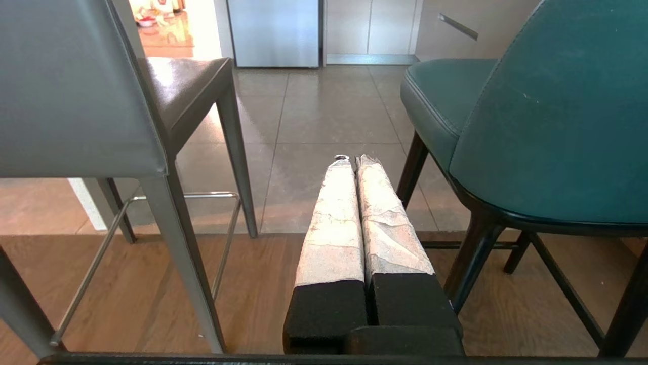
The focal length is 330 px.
Camera-wise, the point at x=308, y=88 or the teal stool located at x=547, y=127, which is closer? Answer: the teal stool located at x=547, y=127
Camera-wise, the point at x=102, y=312 or the dark-grey stool located at x=76, y=101, which is closer? Answer: the dark-grey stool located at x=76, y=101
Camera-wise, the point at x=514, y=143 or the point at x=307, y=36, which is closer? Answer: the point at x=514, y=143
Camera-wise, the point at x=486, y=282 or the point at x=201, y=131, which is closer? Answer: the point at x=486, y=282
Tell me the distance from the viewpoint to the point at x=54, y=145. [inches] No need to be exact. Answer: 16 inches
dist the teal stool located at x=547, y=127 to the dark-grey stool located at x=76, y=101 (inches)? No need to be exact. Answer: 20 inches
Tell me how far it is between the point at x=102, y=312 and the point at x=307, y=36. [inches] No need to be exact. Answer: 82 inches
What distance separates the point at x=514, y=143 from the point at x=486, y=282 (inches)? No need to be exact. Answer: 30 inches
